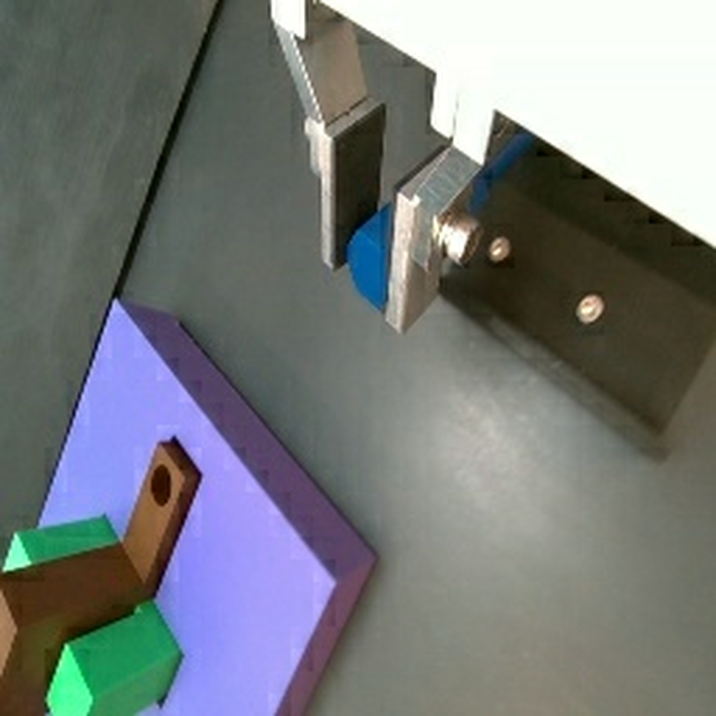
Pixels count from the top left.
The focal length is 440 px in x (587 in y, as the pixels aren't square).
Measured in 3D, the distance from point x=180, y=104 to point x=244, y=345 is 18.7 cm.
Of point x=412, y=641 and point x=306, y=275, the one in front from the camera's view is point x=412, y=641.
Measured from the camera, the closer of point x=367, y=426 and point x=281, y=569 is point x=281, y=569.
The estimated distance from point x=412, y=641 to point x=281, y=569 is 8.4 cm.
The difference in camera distance, point x=180, y=104 minus point x=244, y=345, is 5.8 cm.
The scene depth at point x=641, y=367 is 20.3 cm.
